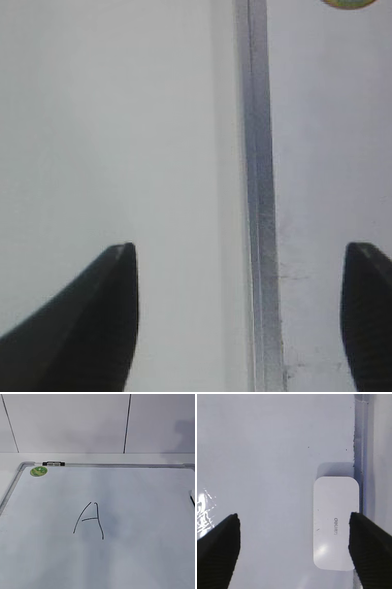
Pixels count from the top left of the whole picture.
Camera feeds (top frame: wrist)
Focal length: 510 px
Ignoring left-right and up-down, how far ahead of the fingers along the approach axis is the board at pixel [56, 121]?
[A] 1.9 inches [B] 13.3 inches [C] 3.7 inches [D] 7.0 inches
D
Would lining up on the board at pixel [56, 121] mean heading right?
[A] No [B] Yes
A
